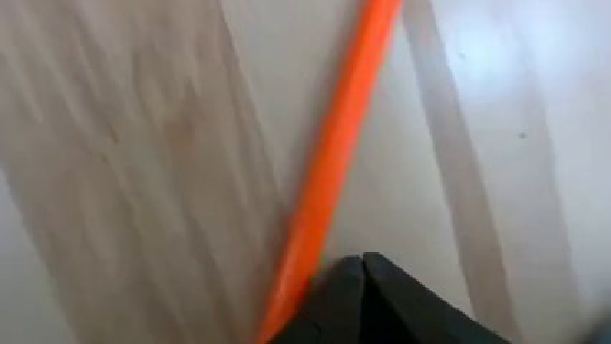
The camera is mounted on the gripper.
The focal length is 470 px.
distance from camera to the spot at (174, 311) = 9.2 centimetres
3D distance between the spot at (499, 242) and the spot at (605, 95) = 6.6 centimetres
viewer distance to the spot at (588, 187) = 14.8 centimetres
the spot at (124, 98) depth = 8.8 centimetres
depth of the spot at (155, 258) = 9.1 centimetres
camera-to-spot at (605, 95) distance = 15.1 centimetres
